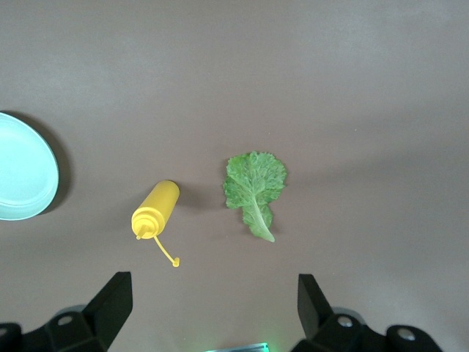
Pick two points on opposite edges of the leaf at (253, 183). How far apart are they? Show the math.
Actual span ≈ 13.7 cm
Edge pixels: (246, 224), (260, 153)
Span in pixels = √((260 - 246)² + (224 - 153)²) = 72 px
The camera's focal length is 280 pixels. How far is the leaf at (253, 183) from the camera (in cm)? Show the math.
Distance from the camera = focal length × actual span / span in pixels = 280 × 13.7 / 72 = 53.3 cm
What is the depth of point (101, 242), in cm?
56.5
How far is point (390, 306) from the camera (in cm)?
62.6
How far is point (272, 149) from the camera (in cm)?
51.6
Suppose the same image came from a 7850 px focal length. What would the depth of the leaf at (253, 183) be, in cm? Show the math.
Distance from the camera = focal length × actual span / span in pixels = 7850 × 13.7 / 72 = 1493.7 cm
